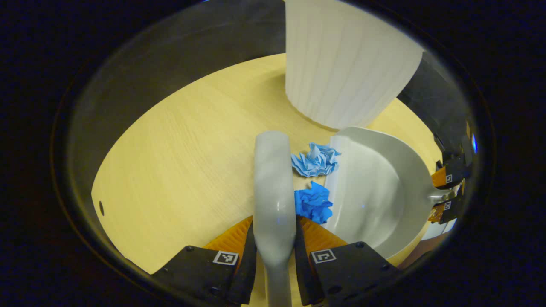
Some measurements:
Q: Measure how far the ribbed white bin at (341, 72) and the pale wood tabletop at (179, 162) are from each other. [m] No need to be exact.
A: approx. 0.27 meters
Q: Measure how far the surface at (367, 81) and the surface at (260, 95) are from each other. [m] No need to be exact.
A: approx. 0.21 meters
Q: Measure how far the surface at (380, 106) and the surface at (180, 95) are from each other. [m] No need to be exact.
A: approx. 0.45 meters
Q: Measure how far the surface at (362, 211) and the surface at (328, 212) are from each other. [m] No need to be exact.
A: approx. 0.07 meters
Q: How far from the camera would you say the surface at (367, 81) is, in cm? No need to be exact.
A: approx. 11 centimeters
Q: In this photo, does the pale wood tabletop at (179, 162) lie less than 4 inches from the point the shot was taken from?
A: no
